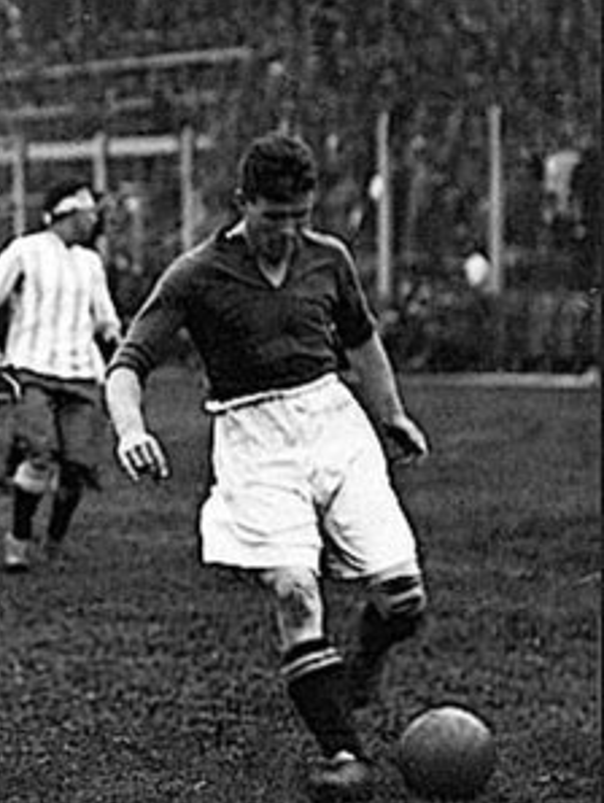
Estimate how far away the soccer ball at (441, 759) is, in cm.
619.1
